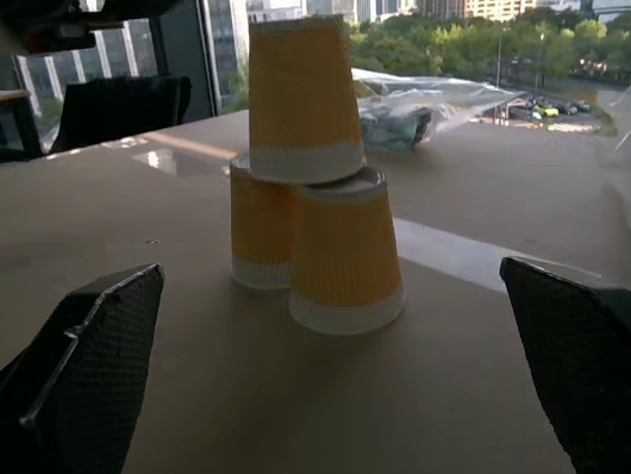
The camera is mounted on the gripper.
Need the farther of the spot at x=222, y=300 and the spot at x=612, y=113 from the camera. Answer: spot at x=612, y=113
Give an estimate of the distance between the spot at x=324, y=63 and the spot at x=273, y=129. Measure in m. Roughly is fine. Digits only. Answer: 0.04
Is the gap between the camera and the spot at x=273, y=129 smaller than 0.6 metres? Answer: Yes.
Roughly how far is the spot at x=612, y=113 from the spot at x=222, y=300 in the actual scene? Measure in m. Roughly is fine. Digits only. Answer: 0.40
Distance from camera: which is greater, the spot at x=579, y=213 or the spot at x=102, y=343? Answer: spot at x=579, y=213
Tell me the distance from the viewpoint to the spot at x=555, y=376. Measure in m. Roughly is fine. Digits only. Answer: 0.08
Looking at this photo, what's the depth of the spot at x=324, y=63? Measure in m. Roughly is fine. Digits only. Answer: 0.24
